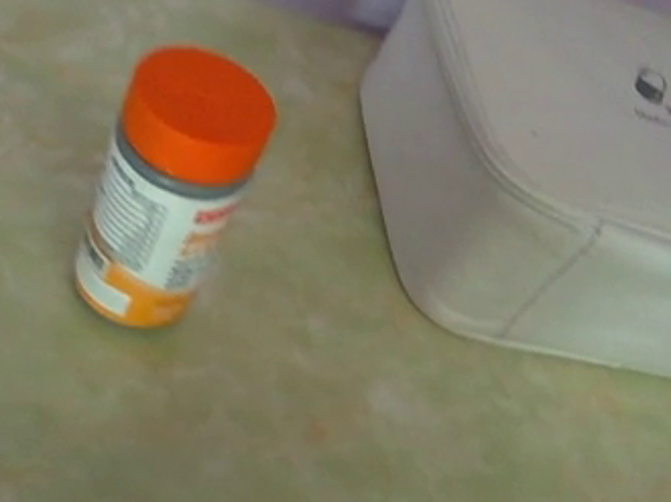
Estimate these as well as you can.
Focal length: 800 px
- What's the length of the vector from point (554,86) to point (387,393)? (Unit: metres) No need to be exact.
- about 0.18 m
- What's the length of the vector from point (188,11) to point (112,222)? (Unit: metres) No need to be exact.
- about 0.26 m
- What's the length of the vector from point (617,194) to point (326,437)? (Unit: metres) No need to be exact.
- about 0.17 m
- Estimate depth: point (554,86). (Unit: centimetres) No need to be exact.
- about 42 cm
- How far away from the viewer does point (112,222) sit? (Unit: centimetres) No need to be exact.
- about 29 cm
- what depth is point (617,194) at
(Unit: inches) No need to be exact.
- about 15 in
